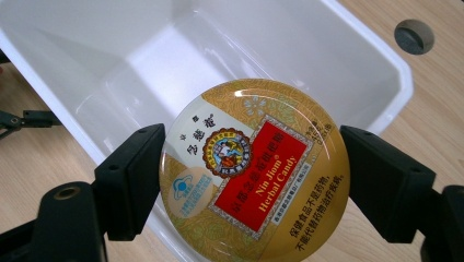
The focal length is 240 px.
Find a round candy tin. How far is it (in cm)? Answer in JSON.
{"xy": [255, 167], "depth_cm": 8.1}
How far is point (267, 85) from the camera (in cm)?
8.1
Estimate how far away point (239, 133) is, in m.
0.081
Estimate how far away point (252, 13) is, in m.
0.225
